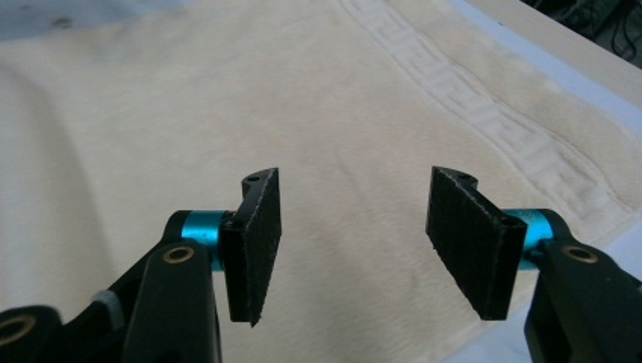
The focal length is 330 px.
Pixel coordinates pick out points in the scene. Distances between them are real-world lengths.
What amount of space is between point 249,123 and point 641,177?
256 mm

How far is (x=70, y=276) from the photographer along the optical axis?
0.173 meters

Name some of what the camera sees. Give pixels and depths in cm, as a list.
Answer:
- towel (229,99): 24.3 cm

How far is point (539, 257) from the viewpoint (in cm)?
7.2

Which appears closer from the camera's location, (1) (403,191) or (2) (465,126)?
(1) (403,191)

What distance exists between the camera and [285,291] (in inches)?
6.60

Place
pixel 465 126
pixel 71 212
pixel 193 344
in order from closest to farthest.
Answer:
pixel 193 344 → pixel 71 212 → pixel 465 126

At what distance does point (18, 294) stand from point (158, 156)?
10.1 centimetres

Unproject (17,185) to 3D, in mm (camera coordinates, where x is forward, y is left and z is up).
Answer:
(205, 190, -3)

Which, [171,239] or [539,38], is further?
[539,38]

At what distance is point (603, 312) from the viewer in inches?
2.05

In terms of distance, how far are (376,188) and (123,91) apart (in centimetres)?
20.4

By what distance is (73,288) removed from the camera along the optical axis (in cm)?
17.0

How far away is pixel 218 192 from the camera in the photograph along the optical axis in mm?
199

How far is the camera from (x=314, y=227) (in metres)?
0.186

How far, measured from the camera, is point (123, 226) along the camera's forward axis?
0.189 metres

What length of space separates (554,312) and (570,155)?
19.8 cm

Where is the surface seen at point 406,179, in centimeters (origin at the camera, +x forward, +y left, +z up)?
(20.3, -5.3, 0.1)
